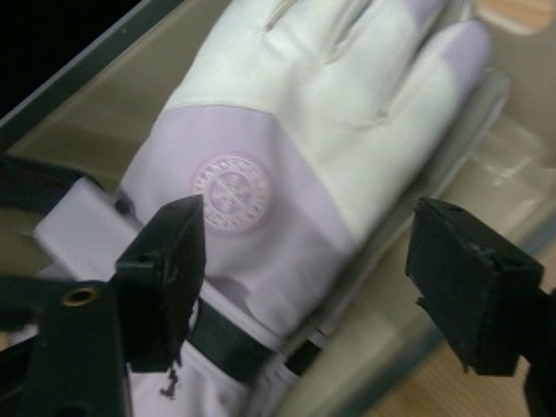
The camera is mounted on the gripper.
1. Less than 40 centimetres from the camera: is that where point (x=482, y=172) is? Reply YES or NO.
YES.
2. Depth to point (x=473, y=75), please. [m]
0.128 metres.
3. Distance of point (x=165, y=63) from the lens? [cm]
20.3 centimetres.
